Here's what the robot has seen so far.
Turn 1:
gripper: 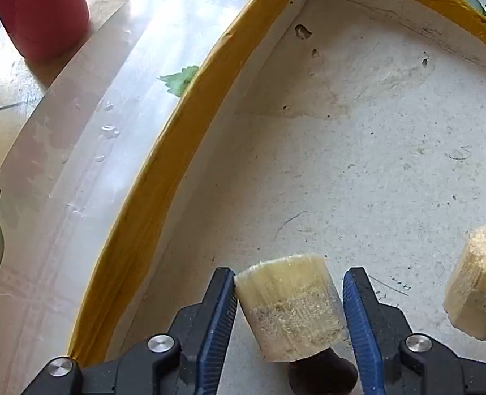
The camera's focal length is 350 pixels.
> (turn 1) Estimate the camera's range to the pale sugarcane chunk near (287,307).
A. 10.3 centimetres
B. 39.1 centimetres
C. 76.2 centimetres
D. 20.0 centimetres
A. 10.3 centimetres
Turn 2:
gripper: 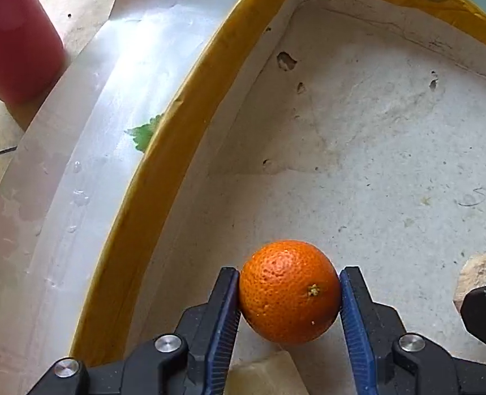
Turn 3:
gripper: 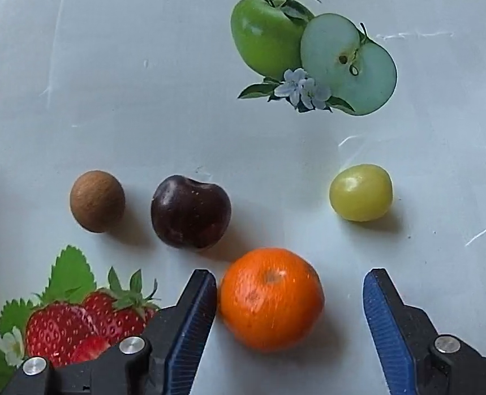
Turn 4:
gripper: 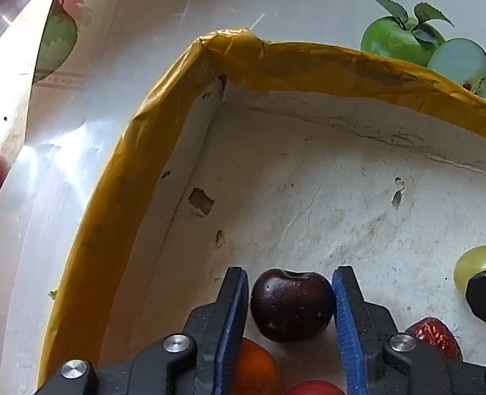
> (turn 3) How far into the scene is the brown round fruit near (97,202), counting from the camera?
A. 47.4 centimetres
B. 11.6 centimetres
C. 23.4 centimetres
B. 11.6 centimetres
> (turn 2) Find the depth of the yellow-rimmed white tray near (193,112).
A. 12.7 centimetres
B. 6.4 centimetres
A. 12.7 centimetres
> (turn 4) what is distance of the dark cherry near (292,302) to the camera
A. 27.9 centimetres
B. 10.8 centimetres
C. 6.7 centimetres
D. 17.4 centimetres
B. 10.8 centimetres
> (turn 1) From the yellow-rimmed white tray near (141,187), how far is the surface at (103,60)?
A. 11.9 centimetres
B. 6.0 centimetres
A. 11.9 centimetres
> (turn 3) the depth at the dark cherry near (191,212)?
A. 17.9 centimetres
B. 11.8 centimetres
B. 11.8 centimetres
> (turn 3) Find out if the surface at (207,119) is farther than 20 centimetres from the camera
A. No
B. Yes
A. No
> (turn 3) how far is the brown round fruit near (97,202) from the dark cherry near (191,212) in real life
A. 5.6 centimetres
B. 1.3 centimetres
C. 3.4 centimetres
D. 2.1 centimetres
C. 3.4 centimetres
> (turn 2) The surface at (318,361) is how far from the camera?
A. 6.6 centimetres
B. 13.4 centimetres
B. 13.4 centimetres
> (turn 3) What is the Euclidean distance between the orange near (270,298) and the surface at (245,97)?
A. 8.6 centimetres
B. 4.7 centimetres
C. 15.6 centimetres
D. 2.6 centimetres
A. 8.6 centimetres
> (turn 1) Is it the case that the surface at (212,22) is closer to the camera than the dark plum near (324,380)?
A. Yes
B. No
B. No
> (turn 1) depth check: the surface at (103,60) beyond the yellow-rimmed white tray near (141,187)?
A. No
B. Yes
B. Yes
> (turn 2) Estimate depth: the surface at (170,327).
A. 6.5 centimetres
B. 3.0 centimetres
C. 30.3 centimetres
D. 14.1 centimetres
D. 14.1 centimetres
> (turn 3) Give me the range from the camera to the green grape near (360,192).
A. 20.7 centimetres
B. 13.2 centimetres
B. 13.2 centimetres
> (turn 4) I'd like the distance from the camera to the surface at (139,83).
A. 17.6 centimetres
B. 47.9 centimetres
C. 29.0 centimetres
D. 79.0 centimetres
A. 17.6 centimetres
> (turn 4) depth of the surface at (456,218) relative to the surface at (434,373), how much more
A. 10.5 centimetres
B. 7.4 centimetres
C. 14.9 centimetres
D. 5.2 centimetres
B. 7.4 centimetres
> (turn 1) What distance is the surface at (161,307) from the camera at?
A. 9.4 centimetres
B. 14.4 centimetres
B. 14.4 centimetres
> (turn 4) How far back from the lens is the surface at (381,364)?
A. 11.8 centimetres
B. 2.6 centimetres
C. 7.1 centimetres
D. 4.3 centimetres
C. 7.1 centimetres
